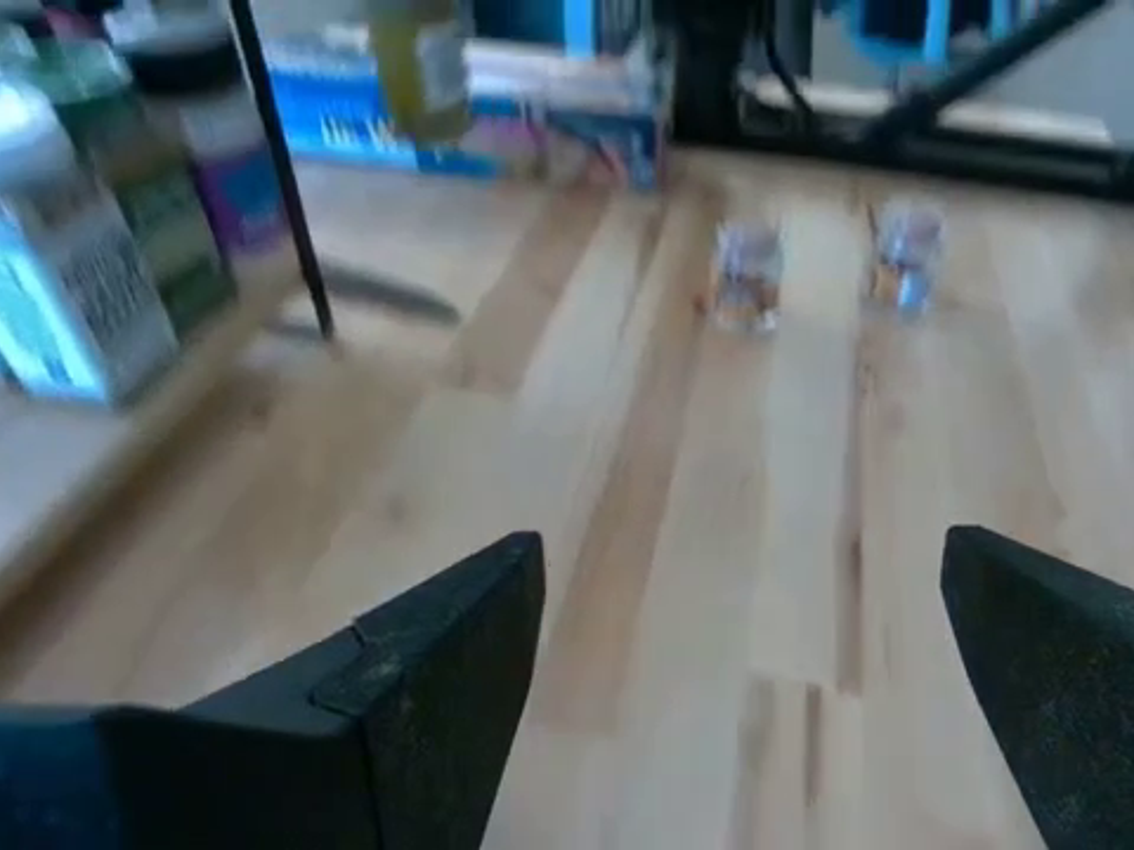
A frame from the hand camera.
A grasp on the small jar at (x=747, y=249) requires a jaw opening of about 36 mm.
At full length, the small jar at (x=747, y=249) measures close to 58 mm.
